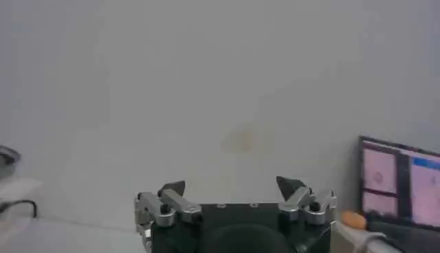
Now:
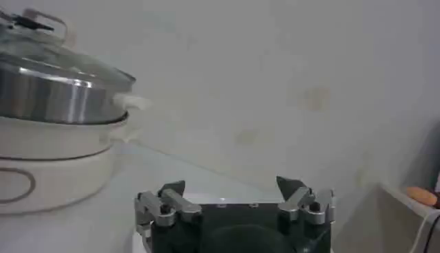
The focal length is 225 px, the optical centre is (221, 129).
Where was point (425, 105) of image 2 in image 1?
[339, 131]
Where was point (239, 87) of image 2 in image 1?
[162, 139]
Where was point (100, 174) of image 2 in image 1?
out of view
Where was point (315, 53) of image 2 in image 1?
[233, 97]
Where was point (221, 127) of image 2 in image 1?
[150, 184]
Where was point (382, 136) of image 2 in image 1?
[310, 165]
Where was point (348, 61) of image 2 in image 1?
[265, 100]
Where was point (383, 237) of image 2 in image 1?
out of view
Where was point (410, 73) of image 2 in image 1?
[320, 105]
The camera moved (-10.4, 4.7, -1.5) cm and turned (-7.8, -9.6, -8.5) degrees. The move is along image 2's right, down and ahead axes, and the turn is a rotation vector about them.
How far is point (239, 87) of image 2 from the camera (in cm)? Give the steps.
Same point in image 1: (162, 139)
Lens distortion: small
With the camera's turn undone = (162, 139) rotated by (7.8, 9.6, 8.5) degrees = (202, 103)
Disparity in x = 202 − 239 = -37 px
Pixels from centre = 202 − 221 = -19 px
Depth = (focal length × move right − pixels from centre × move ahead) / disparity = (225 × (-10.4) − (-19) × (-1.5)) / (-37) = (-2340 − 28.5) / (-37) = -2368.5 / (-37) = 64.0 cm
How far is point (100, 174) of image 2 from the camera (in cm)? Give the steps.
Same point in image 1: out of view, so can't triangulate
Depth ≈ 40.7 cm
